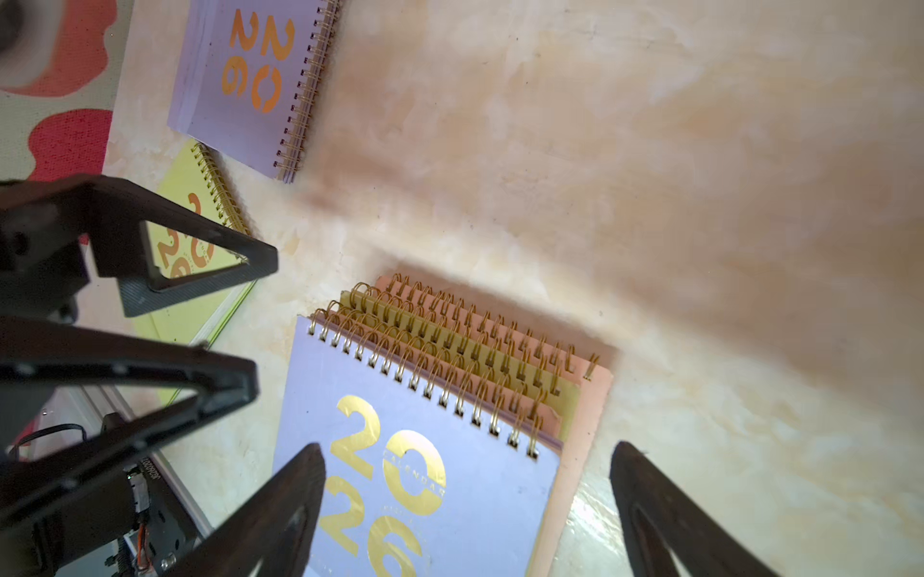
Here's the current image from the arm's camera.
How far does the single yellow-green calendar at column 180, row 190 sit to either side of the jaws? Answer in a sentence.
With respect to the gripper tips, the lateral displacement of the single yellow-green calendar at column 180, row 190 is 27.8 cm to the left.
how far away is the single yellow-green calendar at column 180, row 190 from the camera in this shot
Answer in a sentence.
By my estimate, the single yellow-green calendar at column 180, row 190 is 31.3 cm from the camera.
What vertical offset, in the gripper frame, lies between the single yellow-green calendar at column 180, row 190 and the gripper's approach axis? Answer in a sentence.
The up/down offset of the single yellow-green calendar at column 180, row 190 from the tool axis, in the gripper's own frame, is 2.1 cm up.
